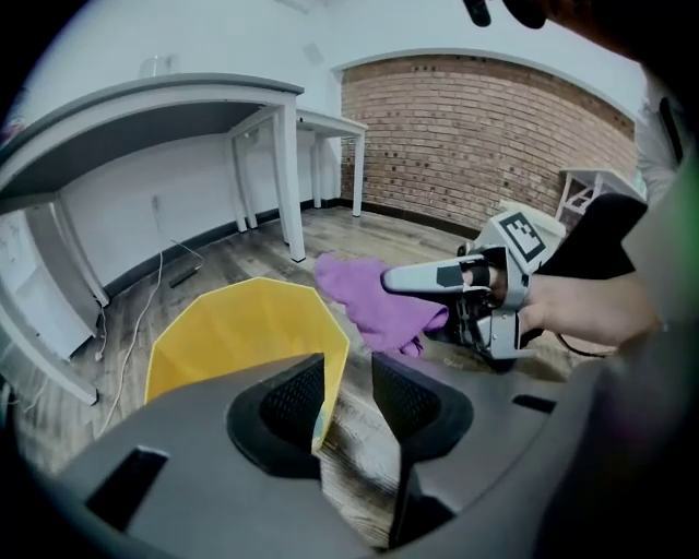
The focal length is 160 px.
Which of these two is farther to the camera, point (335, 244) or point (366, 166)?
point (366, 166)

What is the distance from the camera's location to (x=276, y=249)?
2.991ft

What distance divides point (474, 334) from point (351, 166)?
1.760 m

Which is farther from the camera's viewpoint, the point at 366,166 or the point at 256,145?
the point at 366,166

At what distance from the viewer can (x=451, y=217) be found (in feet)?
3.871

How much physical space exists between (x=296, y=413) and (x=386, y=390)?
2.31 inches

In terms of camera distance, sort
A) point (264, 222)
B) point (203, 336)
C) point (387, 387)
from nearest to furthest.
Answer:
point (387, 387), point (203, 336), point (264, 222)

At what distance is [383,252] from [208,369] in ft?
2.852

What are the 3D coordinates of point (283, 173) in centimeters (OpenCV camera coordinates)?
(-25.9, -40.5, 56.5)

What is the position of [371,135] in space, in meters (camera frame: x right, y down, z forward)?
(0.202, -1.241, 1.197)

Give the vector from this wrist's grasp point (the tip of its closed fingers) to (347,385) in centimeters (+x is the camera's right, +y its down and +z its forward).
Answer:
(-1.1, 21.7, 24.7)

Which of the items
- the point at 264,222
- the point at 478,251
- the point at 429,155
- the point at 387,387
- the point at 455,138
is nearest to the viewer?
the point at 387,387

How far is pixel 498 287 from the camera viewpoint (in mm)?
129

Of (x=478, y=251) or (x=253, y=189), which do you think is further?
(x=253, y=189)

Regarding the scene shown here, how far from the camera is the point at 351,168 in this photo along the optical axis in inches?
58.48

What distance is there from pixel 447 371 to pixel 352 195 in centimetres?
179.2

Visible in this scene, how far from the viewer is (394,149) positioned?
3.817 ft

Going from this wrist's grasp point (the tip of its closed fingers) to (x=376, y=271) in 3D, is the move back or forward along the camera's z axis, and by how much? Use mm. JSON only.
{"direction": "forward", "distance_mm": 56}

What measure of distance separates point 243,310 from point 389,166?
1.541 m

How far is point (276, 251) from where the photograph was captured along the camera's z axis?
88.6cm

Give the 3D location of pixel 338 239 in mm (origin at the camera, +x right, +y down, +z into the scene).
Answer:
(-70, -227, 1026)

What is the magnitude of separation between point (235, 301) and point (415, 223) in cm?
148.0

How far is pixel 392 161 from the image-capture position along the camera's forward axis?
122.8 centimetres

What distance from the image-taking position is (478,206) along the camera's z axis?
3.322 ft

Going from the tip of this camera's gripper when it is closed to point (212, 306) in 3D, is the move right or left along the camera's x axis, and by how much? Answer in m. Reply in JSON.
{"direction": "left", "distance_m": 0.198}

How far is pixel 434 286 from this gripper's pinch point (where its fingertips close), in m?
0.086

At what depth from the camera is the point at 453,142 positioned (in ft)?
2.921
